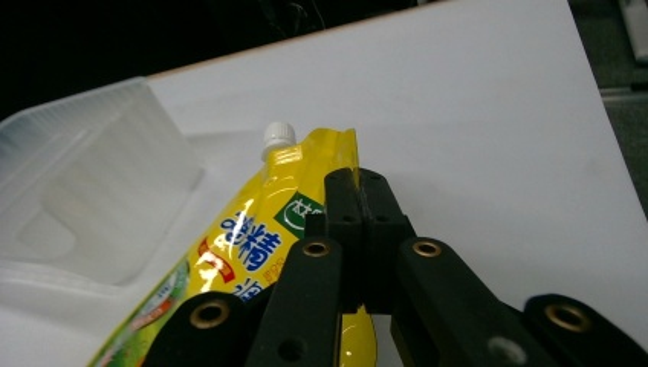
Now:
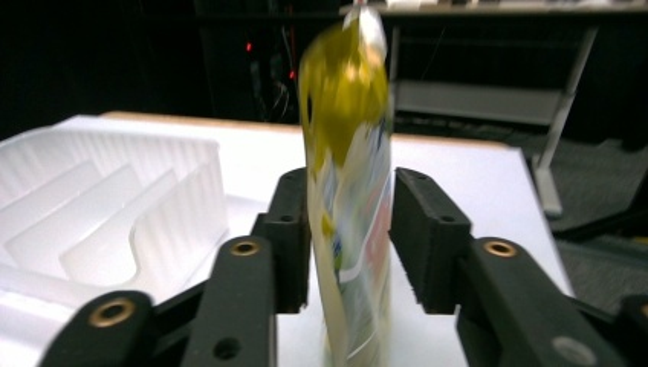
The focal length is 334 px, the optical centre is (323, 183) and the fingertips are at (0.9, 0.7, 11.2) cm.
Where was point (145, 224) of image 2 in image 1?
[64, 187]
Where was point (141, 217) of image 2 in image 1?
[53, 183]
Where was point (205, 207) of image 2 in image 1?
[154, 154]
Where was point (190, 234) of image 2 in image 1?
[140, 185]
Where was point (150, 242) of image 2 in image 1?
[80, 204]
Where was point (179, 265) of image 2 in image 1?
[138, 219]
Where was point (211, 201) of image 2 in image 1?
[161, 146]
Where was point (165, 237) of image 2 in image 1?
[102, 195]
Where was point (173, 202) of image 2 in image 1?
[97, 158]
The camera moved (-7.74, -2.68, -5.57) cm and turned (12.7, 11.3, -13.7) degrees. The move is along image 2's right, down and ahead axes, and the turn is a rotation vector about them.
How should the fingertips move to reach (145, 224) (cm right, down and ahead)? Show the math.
Match in image 1: (64, 187)
Lens distortion: small
Without the rotation = (64, 187) rotated by (-12.7, -11.3, 13.7) degrees = (-66, 186)
Disparity in x = -66 - 145 = -211 px
Pixels from centre = -66 - 323 = -389 px
Depth = (focal length * move right - pixels from centre * move ahead) / disparity = (334 * (-7.74) - (-389) * (-5.57)) / (-211) = (-2585.16 - 2166.73) / (-211) = -4751.89 / (-211) = 22.5 cm
Right of the camera = (x - centre x) * depth / focal length = (145 - 323) * 22.5 / 334 = -12.0 cm
Down from the camera = (y - centre y) * depth / focal length = (224 - 183) * 22.5 / 334 = 2.8 cm
From the fingertips = (right, down, depth) - fingertips = (-12.0, 2.8, 22.5) - (0.9, 0.7, 11.2) = (-12.9, 2.1, 11.3) cm
Between the fingers? no
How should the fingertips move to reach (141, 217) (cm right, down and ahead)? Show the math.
Match in image 1: (53, 183)
Lens distortion: small
Without the rotation = (53, 183) rotated by (-12.7, -11.3, 13.7) degrees = (-79, 178)
Disparity in x = -79 - 141 = -220 px
Pixels from centre = -79 - 323 = -402 px
Depth = (focal length * move right - pixels from centre * move ahead) / disparity = (334 * (-7.74) - (-402) * (-5.57)) / (-220) = (-2585.16 - 2239.14) / (-220) = -4824.3 / (-220) = 21.9 cm
Right of the camera = (x - centre x) * depth / focal length = (141 - 323) * 21.9 / 334 = -11.9 cm
Down from the camera = (y - centre y) * depth / focal length = (217 - 183) * 21.9 / 334 = 2.2 cm
From the fingertips = (right, down, depth) - fingertips = (-11.9, 2.2, 21.9) - (0.9, 0.7, 11.2) = (-12.8, 1.5, 10.7) cm
Between the fingers? no
